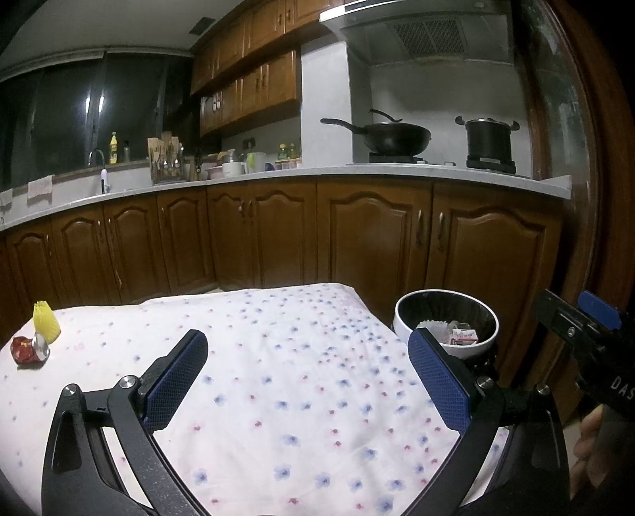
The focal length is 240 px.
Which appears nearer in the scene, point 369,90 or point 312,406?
point 312,406

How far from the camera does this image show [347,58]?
0.947 meters

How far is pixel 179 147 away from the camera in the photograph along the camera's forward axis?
1619 millimetres

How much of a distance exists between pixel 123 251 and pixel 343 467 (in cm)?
149.9

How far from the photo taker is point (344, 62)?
963 mm

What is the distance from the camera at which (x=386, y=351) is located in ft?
1.122

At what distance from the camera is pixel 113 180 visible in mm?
1346

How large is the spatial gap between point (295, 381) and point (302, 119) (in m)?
1.311

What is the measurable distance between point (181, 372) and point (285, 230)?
1.080 meters

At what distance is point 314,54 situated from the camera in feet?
3.456

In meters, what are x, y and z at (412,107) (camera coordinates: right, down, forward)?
(0.563, -0.816, 1.042)

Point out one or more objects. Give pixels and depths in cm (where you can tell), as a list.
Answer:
- yellow foam net sleeve (46,322)
- table (278,357): 34.0 cm
- dark pot (488,139): 62.5 cm
- sink faucet (104,180): 123.2 cm
- crumpled red wrapper (30,349)
- black wok (393,137): 86.7 cm

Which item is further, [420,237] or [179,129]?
[179,129]

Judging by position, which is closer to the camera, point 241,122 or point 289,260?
point 289,260

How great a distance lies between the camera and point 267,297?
0.528m

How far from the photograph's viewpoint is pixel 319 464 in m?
0.174

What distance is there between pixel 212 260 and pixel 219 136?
1.245 m

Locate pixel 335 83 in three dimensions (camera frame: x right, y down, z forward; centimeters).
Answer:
(14.3, -91.3, 102.8)
